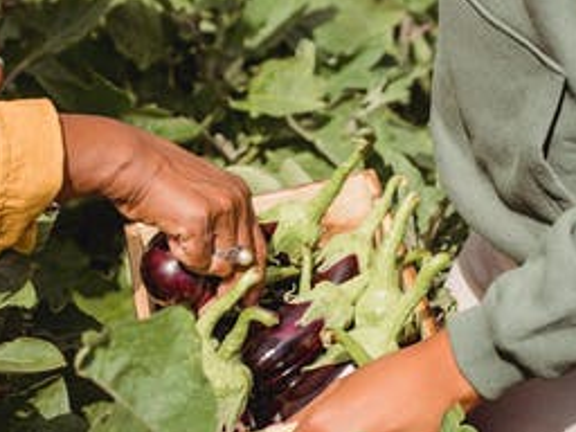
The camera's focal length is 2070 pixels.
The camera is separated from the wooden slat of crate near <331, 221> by 172 cm.
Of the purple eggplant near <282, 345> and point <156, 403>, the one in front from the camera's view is point <156, 403>.
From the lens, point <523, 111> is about 142 cm away.
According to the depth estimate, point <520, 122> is 142 cm from the camera.
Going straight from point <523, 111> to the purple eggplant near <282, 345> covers 27 cm.
